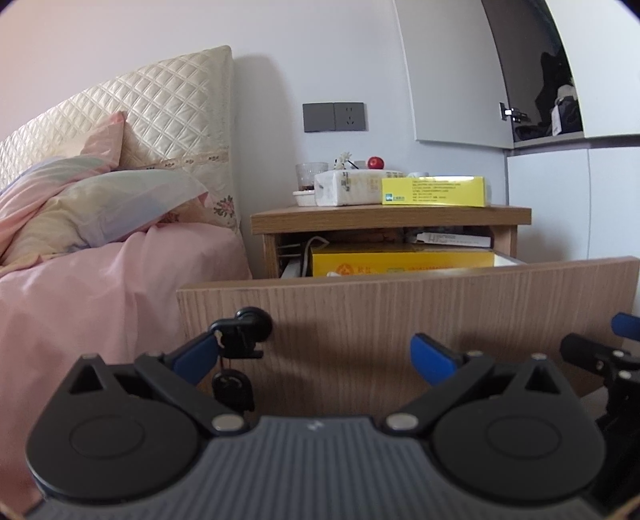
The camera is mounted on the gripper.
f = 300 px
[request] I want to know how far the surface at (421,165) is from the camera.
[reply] around 0.780 metres
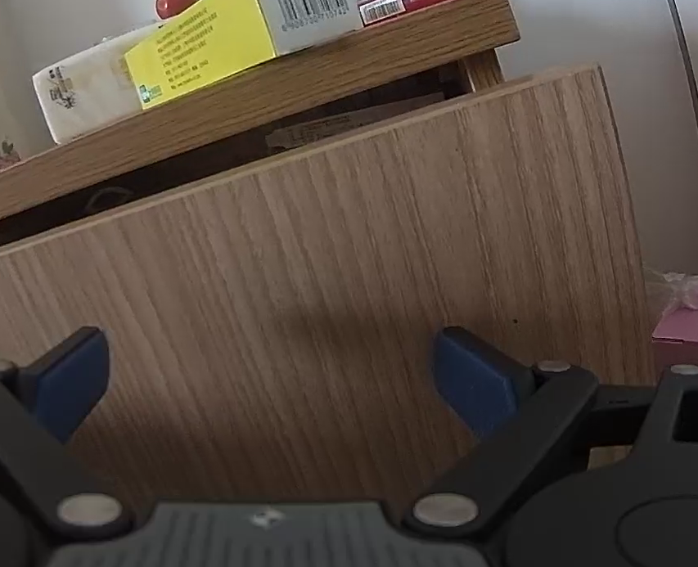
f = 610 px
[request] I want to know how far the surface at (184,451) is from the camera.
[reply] around 0.170 metres
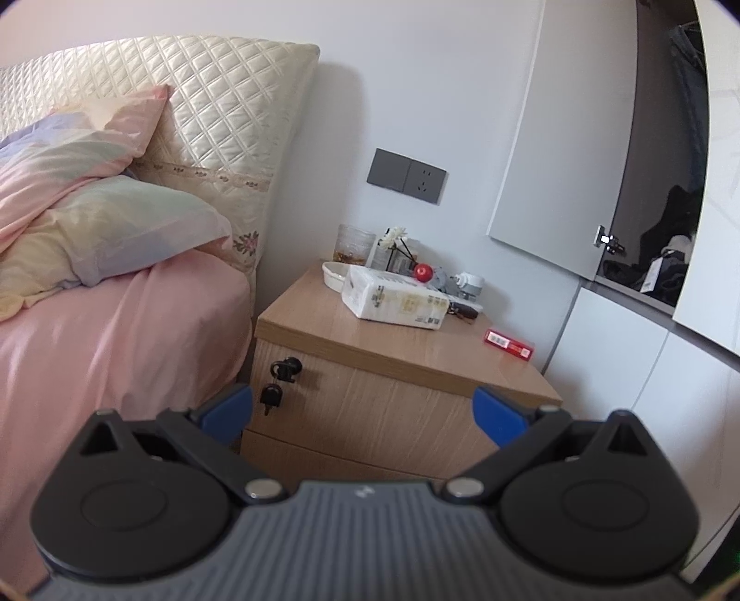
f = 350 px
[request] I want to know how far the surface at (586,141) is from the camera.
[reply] around 0.681 metres
